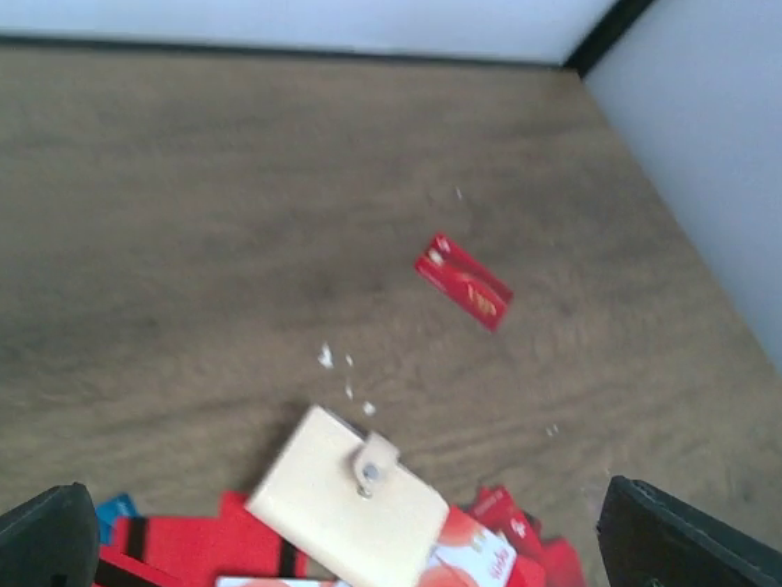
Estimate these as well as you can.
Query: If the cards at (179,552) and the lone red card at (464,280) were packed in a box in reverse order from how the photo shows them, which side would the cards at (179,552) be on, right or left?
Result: Right.
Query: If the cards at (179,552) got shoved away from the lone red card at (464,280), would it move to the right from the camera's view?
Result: No.
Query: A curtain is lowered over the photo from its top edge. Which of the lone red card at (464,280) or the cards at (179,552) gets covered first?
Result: The lone red card.
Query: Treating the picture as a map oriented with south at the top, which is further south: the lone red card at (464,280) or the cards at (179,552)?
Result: The lone red card.
